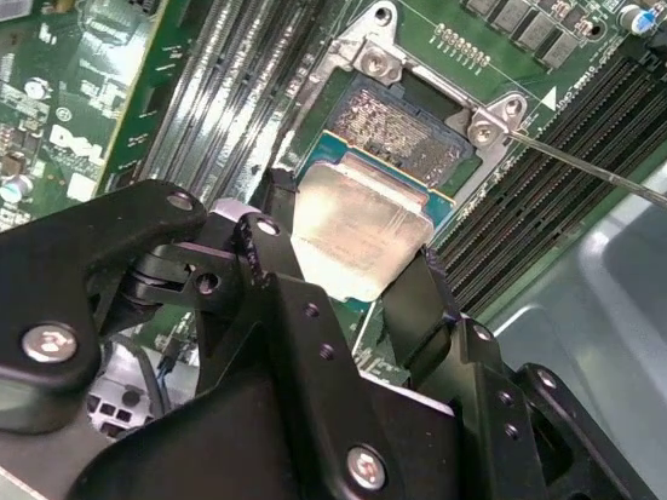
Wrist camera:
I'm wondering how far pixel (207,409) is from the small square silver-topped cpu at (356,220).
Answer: approx. 0.086 metres
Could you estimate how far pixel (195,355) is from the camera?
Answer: approx. 0.247 metres
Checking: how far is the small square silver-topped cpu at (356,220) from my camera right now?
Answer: approx. 0.142 metres
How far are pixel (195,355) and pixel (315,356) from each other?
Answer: approx. 0.189 metres
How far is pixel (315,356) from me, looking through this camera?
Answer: approx. 0.075 metres
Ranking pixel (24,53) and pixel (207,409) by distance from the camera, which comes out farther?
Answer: pixel (24,53)
